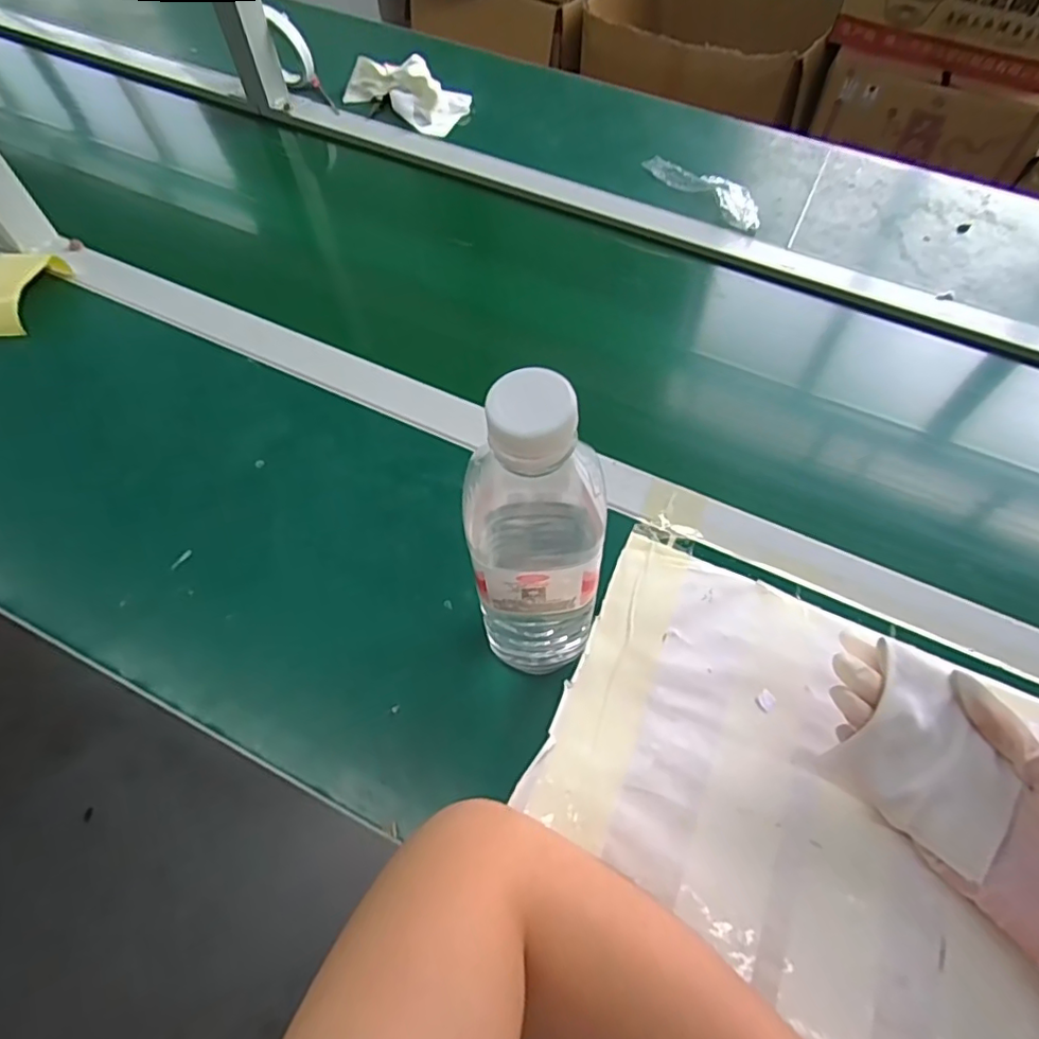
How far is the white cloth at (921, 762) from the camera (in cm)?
32.9
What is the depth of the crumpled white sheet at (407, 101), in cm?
76.5
